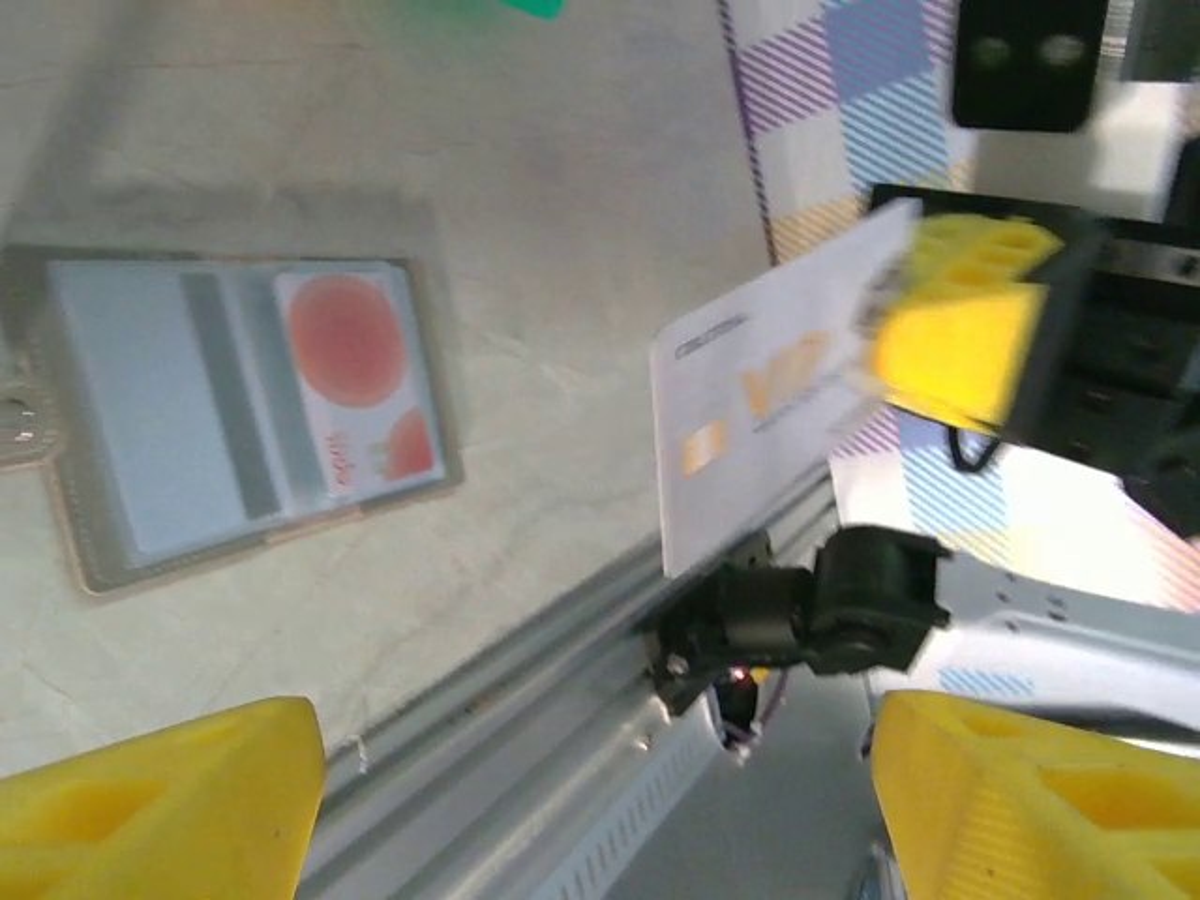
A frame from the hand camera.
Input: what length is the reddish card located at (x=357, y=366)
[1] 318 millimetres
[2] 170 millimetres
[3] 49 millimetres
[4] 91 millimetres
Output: [4] 91 millimetres
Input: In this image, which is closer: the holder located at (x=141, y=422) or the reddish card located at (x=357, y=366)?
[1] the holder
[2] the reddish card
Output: [1] the holder
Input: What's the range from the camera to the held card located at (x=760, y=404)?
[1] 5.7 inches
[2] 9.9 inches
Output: [1] 5.7 inches
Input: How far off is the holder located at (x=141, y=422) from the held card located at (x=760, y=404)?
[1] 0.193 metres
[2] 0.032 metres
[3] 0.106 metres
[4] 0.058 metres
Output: [1] 0.193 metres
